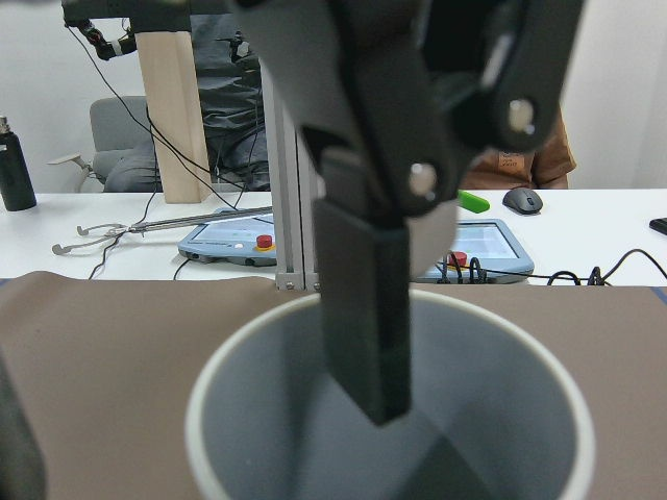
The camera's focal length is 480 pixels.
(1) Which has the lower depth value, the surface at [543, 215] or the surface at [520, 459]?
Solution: The surface at [520, 459].
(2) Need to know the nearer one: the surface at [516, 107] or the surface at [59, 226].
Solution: The surface at [516, 107].
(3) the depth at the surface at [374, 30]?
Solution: 2.6 in.
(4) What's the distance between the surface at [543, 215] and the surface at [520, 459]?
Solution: 40.0 in.
